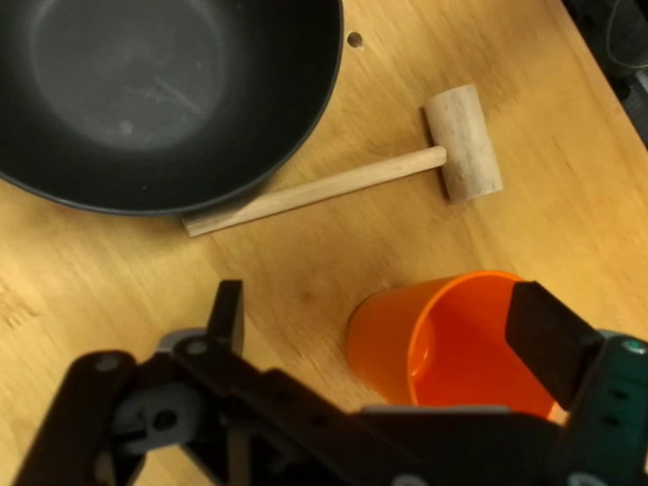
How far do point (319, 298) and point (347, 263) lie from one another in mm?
26

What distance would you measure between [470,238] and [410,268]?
0.046 m

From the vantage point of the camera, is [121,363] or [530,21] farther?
[530,21]

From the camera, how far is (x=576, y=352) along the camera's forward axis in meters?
0.131

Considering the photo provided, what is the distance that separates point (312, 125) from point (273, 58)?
6.5 centimetres

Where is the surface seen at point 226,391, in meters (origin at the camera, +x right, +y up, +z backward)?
(-0.018, -0.028, -0.092)

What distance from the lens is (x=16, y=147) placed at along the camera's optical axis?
0.626ft

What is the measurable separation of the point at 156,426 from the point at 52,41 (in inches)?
8.08

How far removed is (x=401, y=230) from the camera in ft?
0.976

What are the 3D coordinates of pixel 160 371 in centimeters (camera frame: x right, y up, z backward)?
(-3.7, -2.9, -11.1)

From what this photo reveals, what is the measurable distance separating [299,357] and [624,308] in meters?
0.237

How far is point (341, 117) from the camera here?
0.945ft

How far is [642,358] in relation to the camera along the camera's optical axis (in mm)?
116

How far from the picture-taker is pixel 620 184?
0.363 m

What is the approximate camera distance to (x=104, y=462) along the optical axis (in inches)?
3.12

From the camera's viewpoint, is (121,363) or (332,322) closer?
(121,363)

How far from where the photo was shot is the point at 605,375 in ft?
0.334

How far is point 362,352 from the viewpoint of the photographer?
0.825ft

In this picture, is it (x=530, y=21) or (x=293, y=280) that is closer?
(x=293, y=280)

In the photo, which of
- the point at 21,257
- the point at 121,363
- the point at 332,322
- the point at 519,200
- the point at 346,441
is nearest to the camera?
the point at 346,441

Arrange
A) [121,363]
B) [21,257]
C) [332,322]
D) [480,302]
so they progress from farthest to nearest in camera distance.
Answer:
[332,322], [480,302], [21,257], [121,363]

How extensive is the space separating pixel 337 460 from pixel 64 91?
0.748ft

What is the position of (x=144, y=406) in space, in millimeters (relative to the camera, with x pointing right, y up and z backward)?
(-40, -36, -106)
